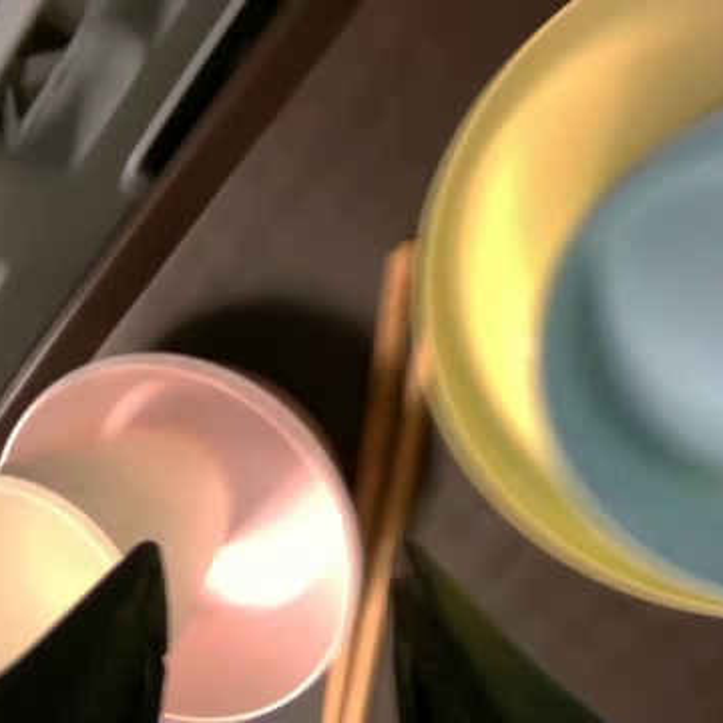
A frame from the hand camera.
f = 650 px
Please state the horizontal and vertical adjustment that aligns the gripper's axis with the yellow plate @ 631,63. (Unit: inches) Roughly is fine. Right by 4 in, then up by 3 in
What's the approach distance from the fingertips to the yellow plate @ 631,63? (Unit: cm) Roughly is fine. About 13 cm
